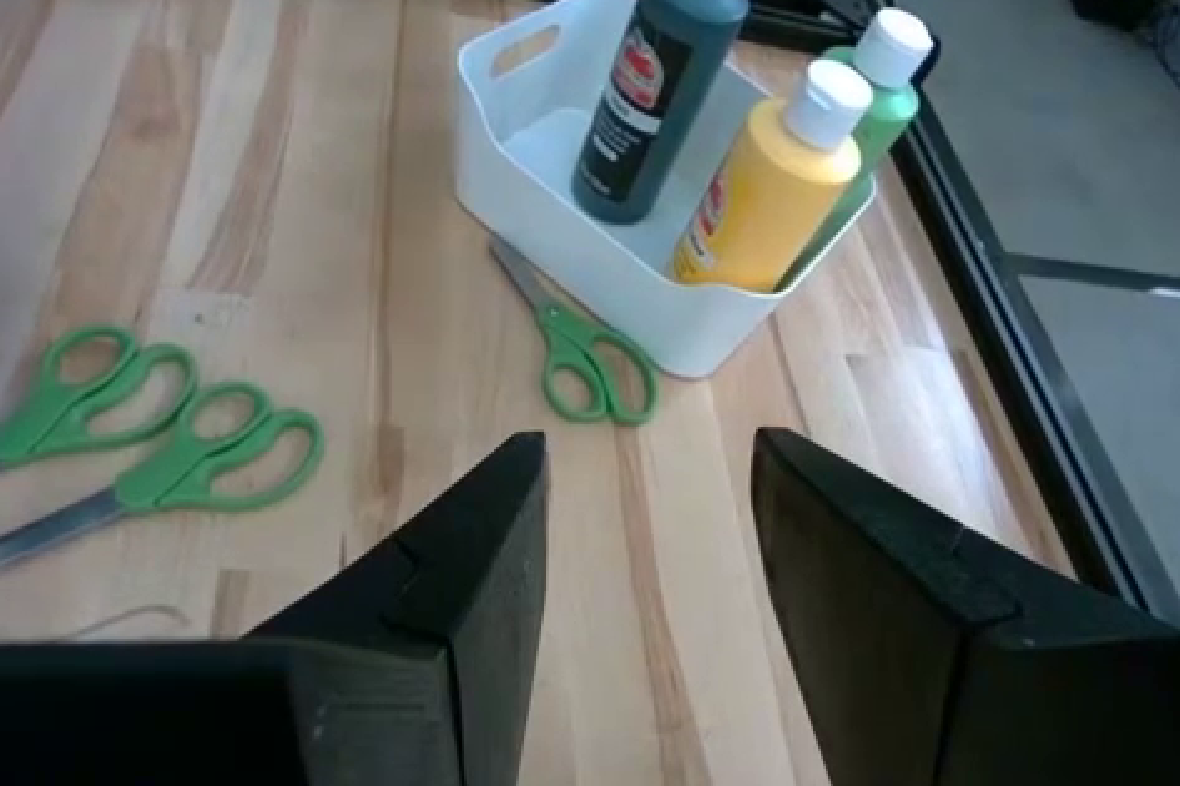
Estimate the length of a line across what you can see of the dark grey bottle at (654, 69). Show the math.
Real size: about 4.5 cm
Opposite edges: (620, 53), (705, 94)
Size in pixels = sqrt((705 - 620)^2 + (94 - 53)^2) = 94 px
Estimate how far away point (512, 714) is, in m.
0.081
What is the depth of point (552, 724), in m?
0.304
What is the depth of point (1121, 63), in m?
2.939
